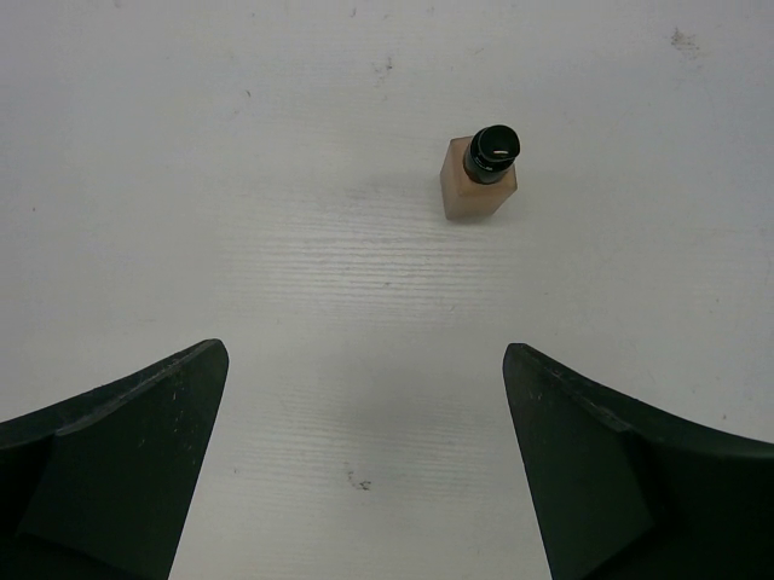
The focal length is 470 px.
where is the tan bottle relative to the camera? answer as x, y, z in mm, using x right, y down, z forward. (46, -60, 226)
